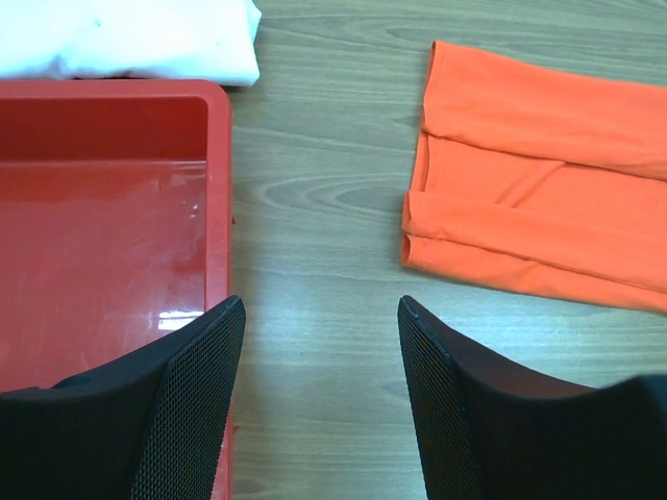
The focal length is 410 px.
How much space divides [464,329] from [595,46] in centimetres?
31.1

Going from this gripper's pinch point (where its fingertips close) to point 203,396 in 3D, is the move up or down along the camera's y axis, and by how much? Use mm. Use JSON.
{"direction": "down", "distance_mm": 18}

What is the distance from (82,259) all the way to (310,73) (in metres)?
0.238

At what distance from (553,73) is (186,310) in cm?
37.8

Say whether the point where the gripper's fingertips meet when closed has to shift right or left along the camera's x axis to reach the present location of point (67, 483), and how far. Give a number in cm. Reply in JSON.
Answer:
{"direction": "left", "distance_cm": 3.2}

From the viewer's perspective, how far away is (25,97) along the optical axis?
0.806 ft

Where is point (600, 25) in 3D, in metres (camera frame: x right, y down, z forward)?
(0.260, -0.226, 0.397)

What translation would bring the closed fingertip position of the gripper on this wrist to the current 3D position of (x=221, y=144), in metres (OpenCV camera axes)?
(-0.063, -0.086, 0.098)

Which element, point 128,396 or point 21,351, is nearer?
point 128,396

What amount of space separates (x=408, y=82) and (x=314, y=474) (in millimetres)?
324

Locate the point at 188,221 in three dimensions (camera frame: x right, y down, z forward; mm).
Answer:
(-112, -26, 309)

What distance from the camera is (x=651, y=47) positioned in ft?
1.295

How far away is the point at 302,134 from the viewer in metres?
0.340

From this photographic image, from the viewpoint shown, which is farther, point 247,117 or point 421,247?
point 247,117

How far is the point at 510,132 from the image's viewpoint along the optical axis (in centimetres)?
34.8

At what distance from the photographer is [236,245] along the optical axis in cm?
31.2

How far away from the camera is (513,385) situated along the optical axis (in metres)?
0.070

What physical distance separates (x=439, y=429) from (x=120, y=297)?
0.883 ft

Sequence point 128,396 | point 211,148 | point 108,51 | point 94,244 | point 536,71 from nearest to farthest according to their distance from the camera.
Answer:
point 128,396
point 211,148
point 108,51
point 94,244
point 536,71

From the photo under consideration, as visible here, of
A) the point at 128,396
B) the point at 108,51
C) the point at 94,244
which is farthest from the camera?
the point at 94,244

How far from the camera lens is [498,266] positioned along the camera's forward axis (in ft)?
1.026

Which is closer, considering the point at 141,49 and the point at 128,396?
the point at 128,396

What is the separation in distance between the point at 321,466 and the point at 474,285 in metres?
0.174

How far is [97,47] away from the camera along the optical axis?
266 mm

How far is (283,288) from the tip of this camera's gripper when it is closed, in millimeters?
161

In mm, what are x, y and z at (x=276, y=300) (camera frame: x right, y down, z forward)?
(-44, 34, 304)

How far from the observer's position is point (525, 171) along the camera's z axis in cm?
34.4
